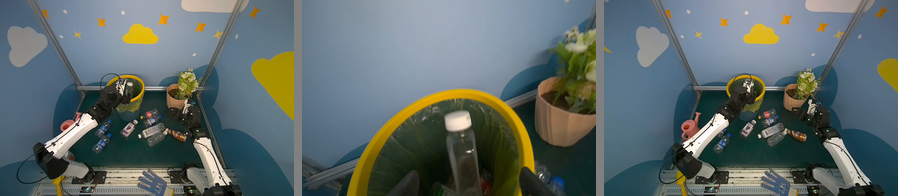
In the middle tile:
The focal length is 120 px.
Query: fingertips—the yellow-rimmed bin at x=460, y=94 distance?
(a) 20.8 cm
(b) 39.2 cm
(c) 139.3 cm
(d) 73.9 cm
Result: (a)
